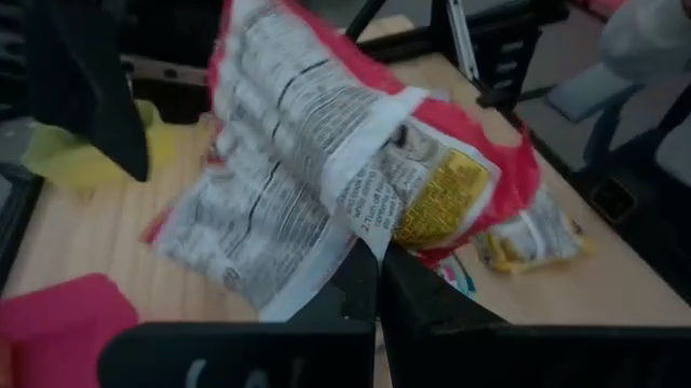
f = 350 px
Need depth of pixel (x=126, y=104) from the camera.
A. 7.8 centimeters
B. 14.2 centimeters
B. 14.2 centimeters
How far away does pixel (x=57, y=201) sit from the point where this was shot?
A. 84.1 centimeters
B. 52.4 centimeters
B. 52.4 centimeters
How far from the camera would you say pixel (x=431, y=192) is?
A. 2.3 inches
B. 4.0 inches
B. 4.0 inches
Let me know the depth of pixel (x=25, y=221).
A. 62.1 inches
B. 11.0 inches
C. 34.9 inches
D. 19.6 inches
D. 19.6 inches
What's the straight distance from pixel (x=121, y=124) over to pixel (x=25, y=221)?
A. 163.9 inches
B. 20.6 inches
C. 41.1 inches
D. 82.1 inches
B. 20.6 inches
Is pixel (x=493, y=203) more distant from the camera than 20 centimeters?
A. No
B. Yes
A. No
